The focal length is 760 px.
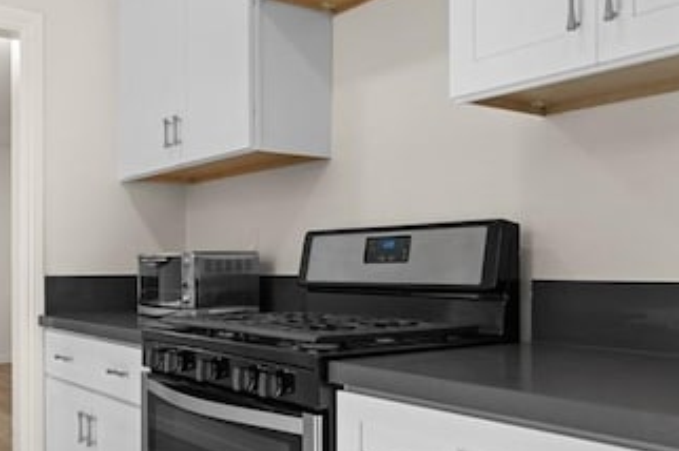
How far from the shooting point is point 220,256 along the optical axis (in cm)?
265

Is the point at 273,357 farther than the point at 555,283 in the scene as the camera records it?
No

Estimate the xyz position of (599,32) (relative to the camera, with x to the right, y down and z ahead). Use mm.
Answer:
(459, -341, 1437)

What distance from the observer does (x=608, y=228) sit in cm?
176

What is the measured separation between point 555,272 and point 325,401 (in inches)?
27.7

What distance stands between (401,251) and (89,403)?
1160 millimetres

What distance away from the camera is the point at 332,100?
2516mm

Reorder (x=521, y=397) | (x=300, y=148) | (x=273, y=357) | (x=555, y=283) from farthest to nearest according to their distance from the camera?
(x=300, y=148) → (x=555, y=283) → (x=273, y=357) → (x=521, y=397)

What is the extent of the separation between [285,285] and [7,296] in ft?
20.7

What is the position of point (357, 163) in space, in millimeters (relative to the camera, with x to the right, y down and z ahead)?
(50, -192, 2415)

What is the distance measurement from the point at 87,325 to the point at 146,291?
417 mm

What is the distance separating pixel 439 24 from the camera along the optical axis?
2167mm

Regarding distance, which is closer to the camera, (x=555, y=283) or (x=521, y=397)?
(x=521, y=397)

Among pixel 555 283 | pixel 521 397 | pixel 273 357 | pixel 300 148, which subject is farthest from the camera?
pixel 300 148

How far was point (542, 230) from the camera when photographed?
1.88 metres

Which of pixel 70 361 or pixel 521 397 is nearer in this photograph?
pixel 521 397

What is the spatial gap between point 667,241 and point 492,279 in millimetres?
377

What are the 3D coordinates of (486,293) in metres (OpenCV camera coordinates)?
(0.35, 0.17, 1.87)

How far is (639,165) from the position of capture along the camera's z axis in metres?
1.71

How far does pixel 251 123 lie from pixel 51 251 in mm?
1080

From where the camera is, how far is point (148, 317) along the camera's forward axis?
256 cm

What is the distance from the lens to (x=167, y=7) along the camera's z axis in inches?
108

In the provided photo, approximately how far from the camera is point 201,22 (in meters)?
2.54
